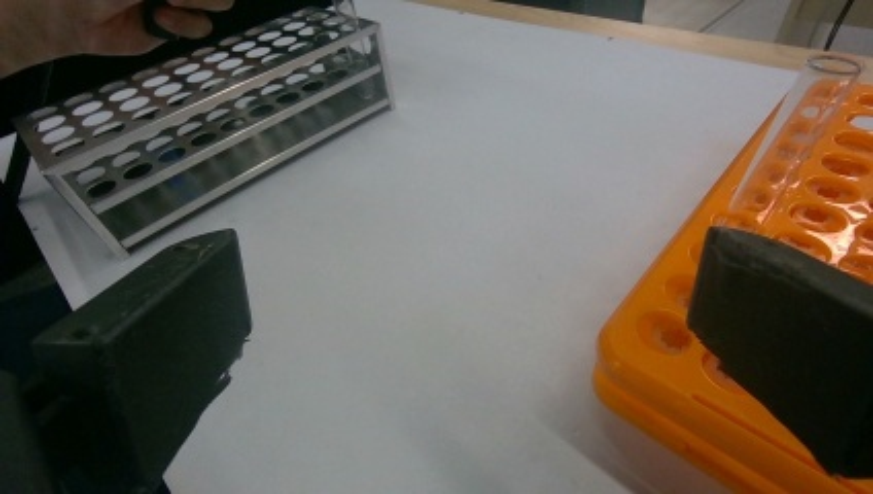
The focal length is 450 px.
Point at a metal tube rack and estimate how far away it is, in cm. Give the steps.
Pixel: (235, 126)
Opposite edges: (58, 191), (385, 66)
Size in pixels = sqrt((385 - 58)^2 + (191 - 66)^2) = 350 px
True size: about 23.9 cm
Distance from the camera = focal length * true size / size in pixels = 450 * 23.9 / 350 = 30.7 cm
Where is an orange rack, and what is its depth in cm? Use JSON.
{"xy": [661, 383], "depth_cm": 14.4}
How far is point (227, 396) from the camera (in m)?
0.212
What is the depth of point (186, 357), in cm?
6.8
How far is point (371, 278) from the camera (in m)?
0.254
